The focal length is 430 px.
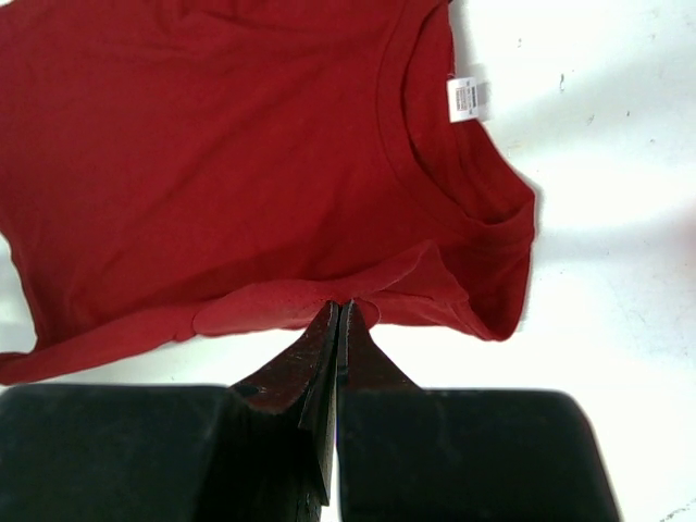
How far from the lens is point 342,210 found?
340 mm

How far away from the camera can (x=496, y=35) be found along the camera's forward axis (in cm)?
27.3

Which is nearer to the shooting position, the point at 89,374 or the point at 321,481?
the point at 321,481

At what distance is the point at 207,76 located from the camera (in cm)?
36.2

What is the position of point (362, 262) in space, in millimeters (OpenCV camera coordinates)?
(5, 3, 342)

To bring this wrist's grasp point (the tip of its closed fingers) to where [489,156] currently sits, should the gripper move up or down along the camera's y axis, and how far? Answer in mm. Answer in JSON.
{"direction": "up", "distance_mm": 87}

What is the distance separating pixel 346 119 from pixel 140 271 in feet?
0.912

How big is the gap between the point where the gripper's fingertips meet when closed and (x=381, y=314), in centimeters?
18.9

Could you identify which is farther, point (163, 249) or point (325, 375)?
point (163, 249)

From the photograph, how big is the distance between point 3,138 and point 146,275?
253mm

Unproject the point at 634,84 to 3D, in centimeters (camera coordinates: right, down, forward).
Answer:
(16.5, -10.3, 25.0)

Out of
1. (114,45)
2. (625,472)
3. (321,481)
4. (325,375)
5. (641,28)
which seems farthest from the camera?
(114,45)

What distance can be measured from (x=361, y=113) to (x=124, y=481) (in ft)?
1.024

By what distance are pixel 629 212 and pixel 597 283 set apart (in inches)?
1.95

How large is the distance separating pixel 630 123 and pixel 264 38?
0.266 meters

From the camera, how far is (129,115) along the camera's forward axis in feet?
1.328

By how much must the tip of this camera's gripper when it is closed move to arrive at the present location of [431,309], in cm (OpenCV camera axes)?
(5.9, 1.8, 16.0)

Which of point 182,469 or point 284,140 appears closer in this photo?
point 182,469

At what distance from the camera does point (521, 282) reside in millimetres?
296

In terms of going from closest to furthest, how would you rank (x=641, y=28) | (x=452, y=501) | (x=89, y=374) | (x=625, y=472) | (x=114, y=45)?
(x=452, y=501), (x=641, y=28), (x=625, y=472), (x=114, y=45), (x=89, y=374)

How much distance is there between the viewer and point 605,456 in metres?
0.305

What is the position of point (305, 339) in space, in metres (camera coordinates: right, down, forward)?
(-0.013, 0.020, 0.106)

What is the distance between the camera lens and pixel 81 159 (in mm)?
446

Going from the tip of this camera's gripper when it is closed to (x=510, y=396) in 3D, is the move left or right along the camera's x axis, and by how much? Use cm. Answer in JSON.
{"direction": "right", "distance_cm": 1.7}

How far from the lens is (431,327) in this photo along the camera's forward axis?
0.337 metres

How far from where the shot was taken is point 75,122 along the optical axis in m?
0.437

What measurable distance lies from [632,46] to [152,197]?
1.328 ft
